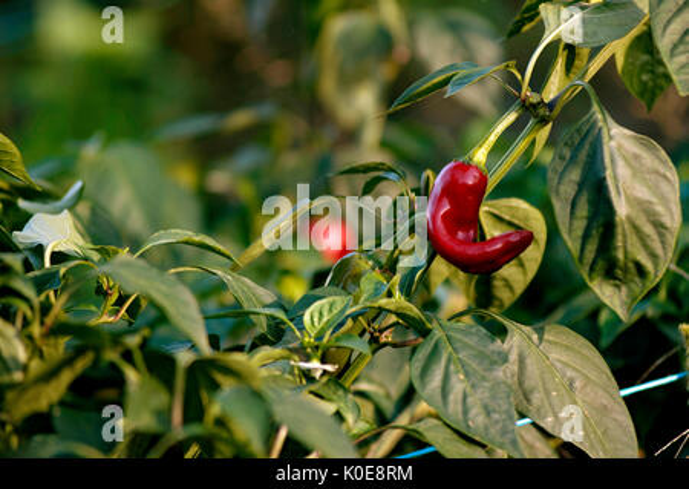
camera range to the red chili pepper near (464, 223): 19.8 in
